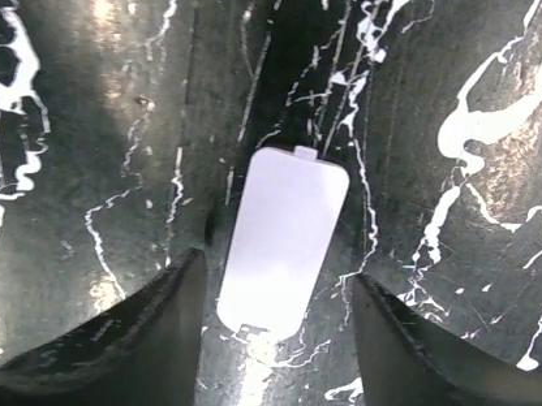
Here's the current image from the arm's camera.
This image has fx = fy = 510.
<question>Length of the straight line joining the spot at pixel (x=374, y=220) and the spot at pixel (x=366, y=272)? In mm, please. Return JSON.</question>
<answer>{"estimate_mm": 19}</answer>
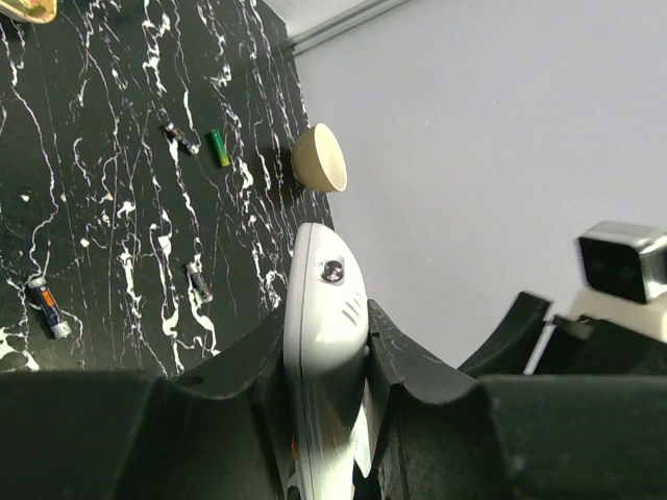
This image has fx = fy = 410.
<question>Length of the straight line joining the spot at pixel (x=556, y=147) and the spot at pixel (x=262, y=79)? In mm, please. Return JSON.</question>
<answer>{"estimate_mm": 509}</answer>
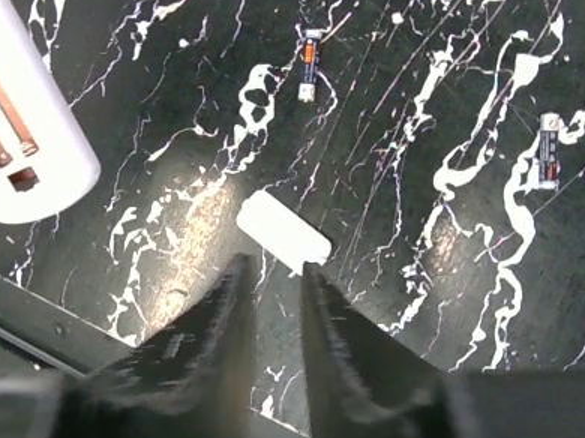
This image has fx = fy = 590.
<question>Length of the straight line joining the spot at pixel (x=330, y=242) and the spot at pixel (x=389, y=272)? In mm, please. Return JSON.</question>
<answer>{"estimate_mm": 39}</answer>
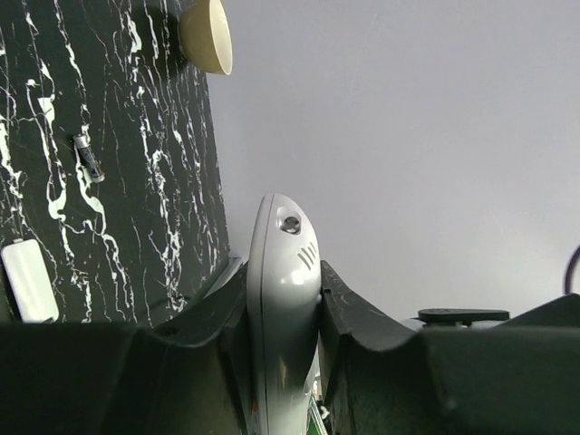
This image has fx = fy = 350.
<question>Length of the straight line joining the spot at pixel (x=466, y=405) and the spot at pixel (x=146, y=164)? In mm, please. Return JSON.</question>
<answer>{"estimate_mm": 435}</answer>
